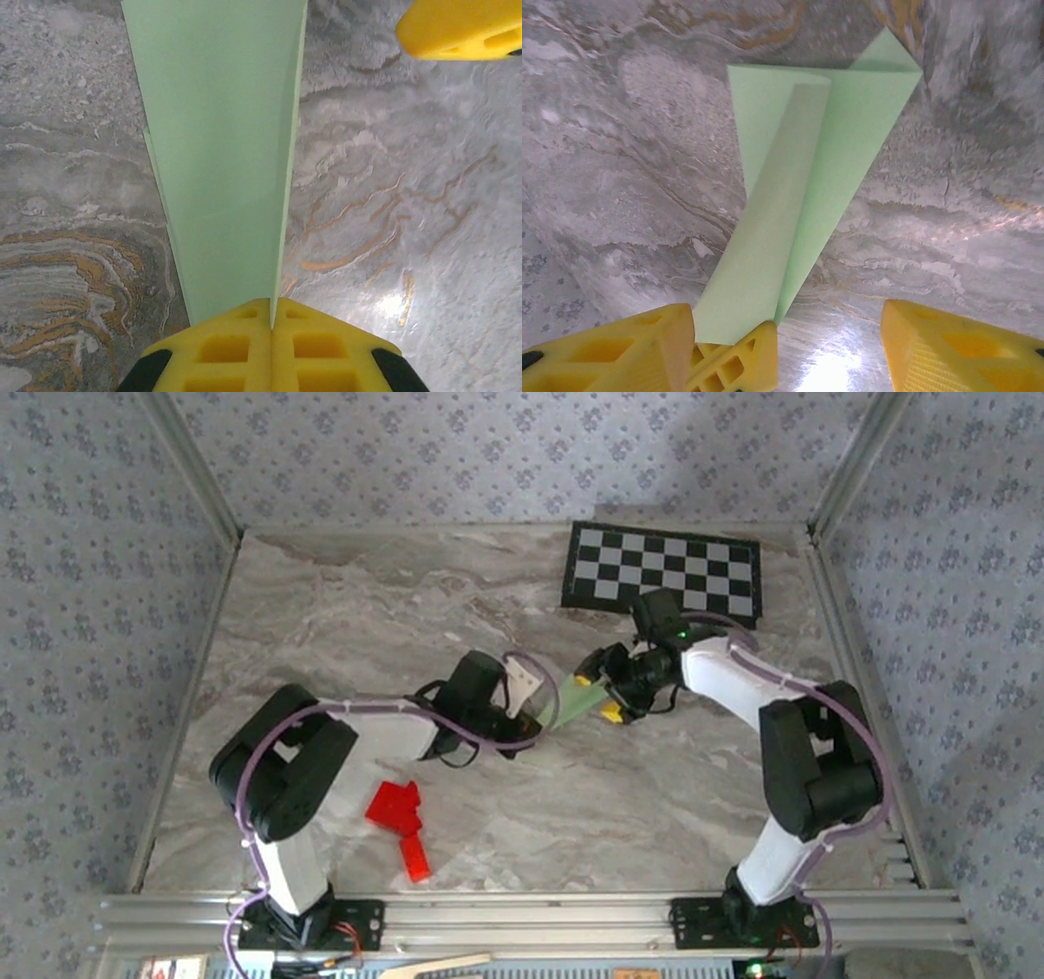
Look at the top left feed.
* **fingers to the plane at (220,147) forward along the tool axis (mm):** 55
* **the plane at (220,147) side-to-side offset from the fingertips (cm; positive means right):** -2.0
